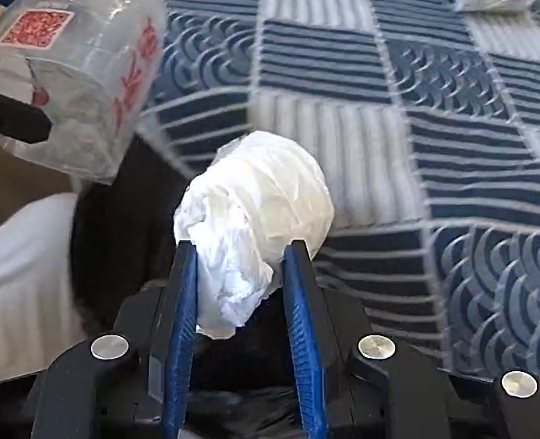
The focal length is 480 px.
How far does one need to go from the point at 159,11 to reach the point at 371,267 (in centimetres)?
13.5

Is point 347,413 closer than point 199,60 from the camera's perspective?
Yes

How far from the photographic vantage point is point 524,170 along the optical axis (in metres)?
0.213

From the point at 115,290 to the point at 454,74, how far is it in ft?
0.812

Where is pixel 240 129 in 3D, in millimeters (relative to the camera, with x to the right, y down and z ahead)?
(-14, -43, 227)

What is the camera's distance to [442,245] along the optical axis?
0.187 meters

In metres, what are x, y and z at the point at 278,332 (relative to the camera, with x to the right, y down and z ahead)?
(0.005, 0.056, 0.235)

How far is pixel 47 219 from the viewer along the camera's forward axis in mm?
464

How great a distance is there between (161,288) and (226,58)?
176 mm

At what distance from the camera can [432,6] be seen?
0.314m

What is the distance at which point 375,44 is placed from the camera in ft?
0.896

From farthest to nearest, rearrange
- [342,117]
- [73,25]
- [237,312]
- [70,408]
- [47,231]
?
[47,231] → [342,117] → [73,25] → [237,312] → [70,408]

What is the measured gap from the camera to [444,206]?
19.4 cm

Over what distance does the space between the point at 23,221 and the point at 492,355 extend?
1.466ft

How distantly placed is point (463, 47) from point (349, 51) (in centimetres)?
8.4

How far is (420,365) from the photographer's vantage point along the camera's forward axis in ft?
0.260

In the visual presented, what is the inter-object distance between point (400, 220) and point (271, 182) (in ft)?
0.298

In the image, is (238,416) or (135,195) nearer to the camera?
(238,416)

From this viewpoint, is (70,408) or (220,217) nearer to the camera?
(70,408)

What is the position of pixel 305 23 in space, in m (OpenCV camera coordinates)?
(0.023, -0.121, 0.282)

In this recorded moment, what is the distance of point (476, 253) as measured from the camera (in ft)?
0.604

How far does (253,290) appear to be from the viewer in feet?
0.371

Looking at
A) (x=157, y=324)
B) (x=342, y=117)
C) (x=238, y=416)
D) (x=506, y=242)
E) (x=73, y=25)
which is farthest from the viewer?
(x=238, y=416)
